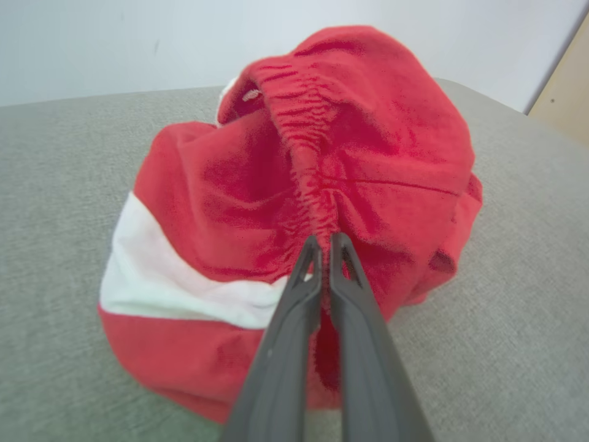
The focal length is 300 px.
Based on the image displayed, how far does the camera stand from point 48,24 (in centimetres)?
37.7

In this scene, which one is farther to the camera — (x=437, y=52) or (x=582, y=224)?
(x=437, y=52)

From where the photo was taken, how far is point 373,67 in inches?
4.86

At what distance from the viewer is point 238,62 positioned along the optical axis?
51.0cm

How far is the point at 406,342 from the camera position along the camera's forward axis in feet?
0.419

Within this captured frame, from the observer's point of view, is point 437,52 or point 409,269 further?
point 437,52

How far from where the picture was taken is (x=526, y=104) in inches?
41.07

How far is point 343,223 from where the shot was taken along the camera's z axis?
0.380 feet

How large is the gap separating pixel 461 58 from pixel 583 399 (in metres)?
0.856

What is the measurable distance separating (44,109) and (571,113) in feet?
4.627

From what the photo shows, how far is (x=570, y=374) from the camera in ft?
0.429

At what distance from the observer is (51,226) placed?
0.139m

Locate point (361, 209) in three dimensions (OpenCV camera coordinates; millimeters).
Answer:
(27, -5, 116)

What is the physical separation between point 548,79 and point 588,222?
1150mm

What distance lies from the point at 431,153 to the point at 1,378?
17.1 centimetres

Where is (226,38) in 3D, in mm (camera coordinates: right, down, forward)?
(-105, -283, 481)

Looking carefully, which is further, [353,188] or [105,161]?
[105,161]
